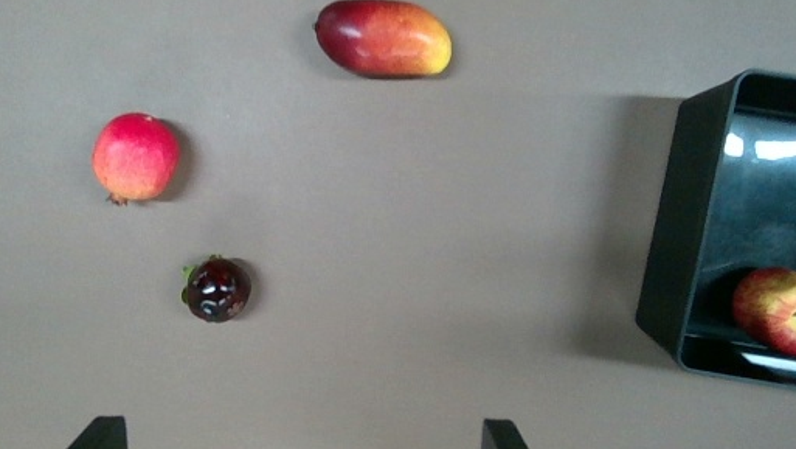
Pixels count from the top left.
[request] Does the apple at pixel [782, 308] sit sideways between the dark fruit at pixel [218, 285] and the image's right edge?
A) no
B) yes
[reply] B)
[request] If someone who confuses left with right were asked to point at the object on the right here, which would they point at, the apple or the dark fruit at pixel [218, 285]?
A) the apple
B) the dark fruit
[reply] B)
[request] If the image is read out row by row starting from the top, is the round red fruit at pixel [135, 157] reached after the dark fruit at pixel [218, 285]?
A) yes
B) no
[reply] B)
